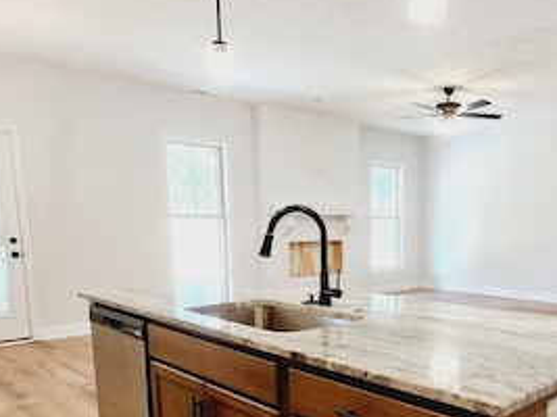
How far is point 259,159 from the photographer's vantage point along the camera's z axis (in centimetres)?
728

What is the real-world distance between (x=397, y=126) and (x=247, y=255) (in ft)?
10.5

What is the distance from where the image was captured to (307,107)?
292 inches

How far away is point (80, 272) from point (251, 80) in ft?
8.87

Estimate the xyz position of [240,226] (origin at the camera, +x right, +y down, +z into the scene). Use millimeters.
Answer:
(-392, 296, 7166)

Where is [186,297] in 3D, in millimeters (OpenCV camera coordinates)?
(-380, 421, 2494)

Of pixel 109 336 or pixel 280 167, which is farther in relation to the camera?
pixel 280 167

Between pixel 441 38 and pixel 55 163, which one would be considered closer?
pixel 441 38

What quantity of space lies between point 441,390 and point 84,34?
4665mm

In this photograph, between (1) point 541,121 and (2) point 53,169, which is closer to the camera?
(2) point 53,169

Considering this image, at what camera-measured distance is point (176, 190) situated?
6819mm

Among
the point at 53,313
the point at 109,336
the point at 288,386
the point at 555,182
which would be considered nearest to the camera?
the point at 288,386

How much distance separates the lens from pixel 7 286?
18.9 feet

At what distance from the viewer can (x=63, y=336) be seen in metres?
5.94

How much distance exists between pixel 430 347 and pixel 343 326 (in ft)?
1.33

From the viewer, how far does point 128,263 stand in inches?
252

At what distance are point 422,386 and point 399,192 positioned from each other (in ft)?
27.1

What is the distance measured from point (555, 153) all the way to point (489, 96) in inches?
74.7

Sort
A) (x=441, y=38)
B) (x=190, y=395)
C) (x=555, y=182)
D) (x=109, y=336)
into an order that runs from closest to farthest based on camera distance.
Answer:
1. (x=190, y=395)
2. (x=109, y=336)
3. (x=441, y=38)
4. (x=555, y=182)

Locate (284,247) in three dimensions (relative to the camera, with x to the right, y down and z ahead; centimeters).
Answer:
(16, 60, 761)

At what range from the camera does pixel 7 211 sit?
578 cm

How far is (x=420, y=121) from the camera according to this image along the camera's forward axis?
25.8 feet

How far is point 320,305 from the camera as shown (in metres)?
2.20
